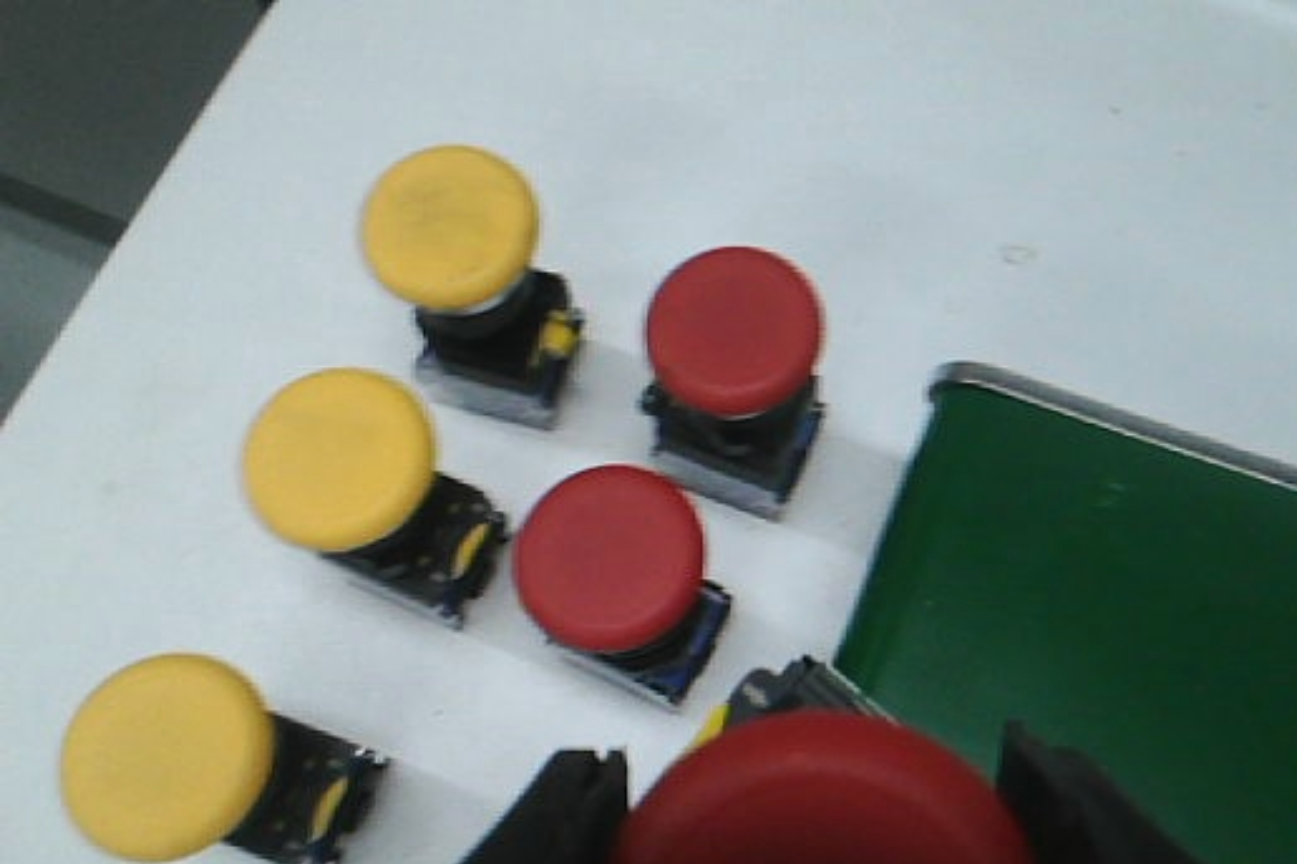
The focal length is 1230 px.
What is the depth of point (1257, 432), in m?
0.33
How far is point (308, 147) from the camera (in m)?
0.35
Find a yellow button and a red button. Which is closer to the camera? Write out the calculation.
Yellow button: at (169, 744), depth ~ 22.8 cm
Red button: at (736, 316), depth ~ 25.5 cm
Comparison: 22.8 < 25.5
Closer: yellow button
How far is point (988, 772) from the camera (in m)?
0.24
